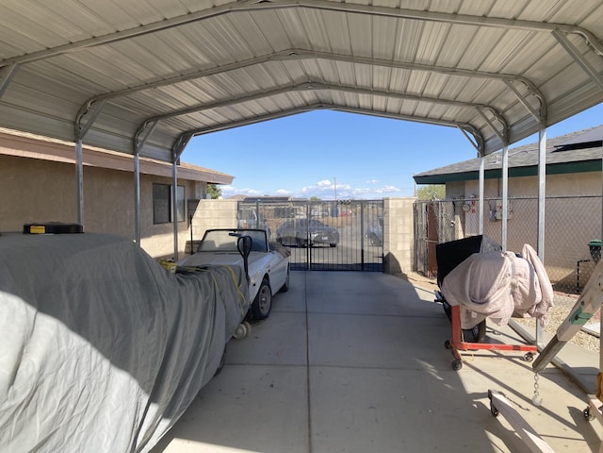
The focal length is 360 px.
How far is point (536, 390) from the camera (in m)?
3.50
